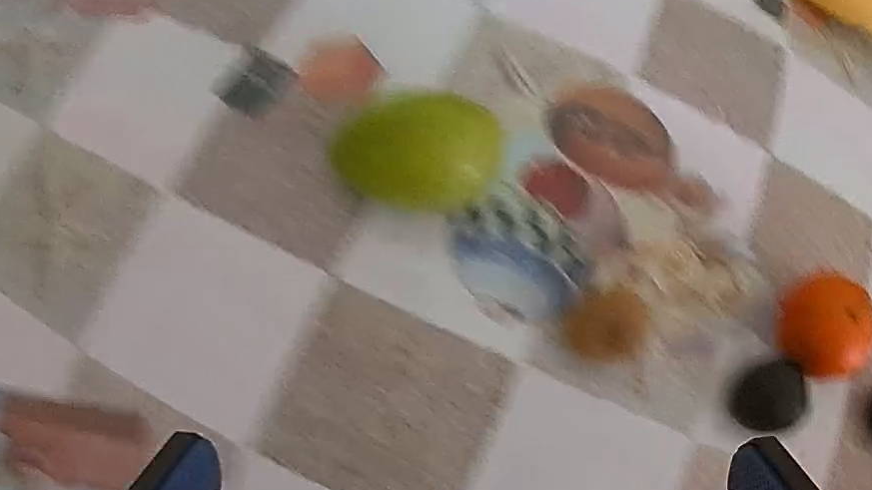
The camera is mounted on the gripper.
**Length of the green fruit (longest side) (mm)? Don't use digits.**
Fifty-three millimetres

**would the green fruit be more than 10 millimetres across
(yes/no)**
Yes

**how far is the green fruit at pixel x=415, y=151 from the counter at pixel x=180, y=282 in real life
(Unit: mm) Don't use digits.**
Eighty-eight millimetres

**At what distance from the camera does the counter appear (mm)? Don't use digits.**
One hundred eighty-six millimetres

